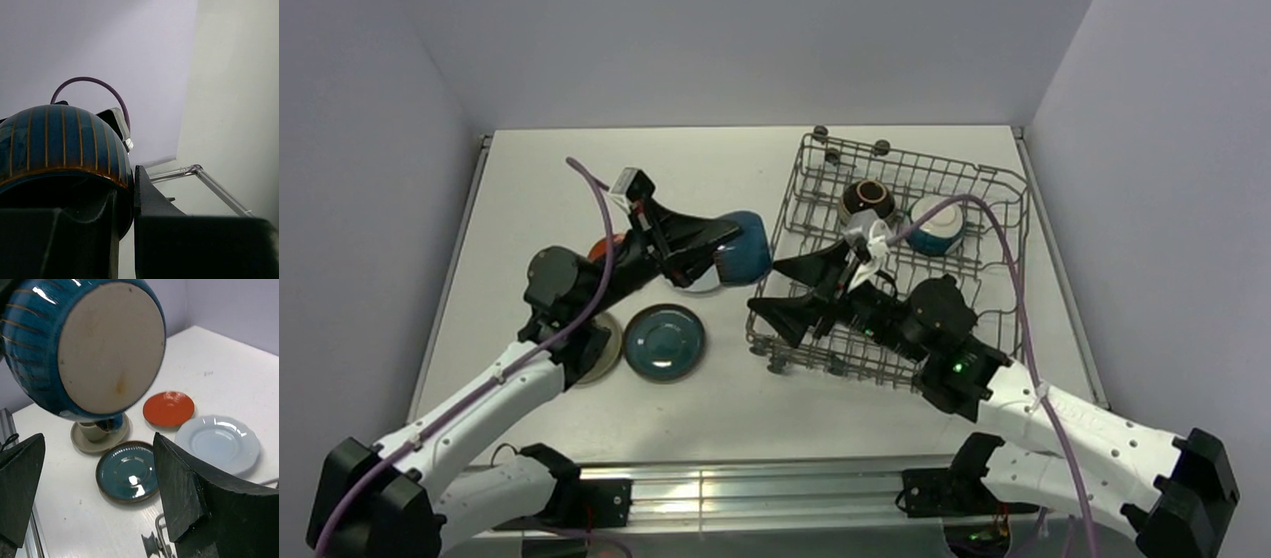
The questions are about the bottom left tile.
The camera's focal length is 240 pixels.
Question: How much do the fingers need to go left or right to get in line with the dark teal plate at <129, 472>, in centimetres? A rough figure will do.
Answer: 5 centimeters to the right

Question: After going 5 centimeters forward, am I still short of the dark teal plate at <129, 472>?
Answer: yes

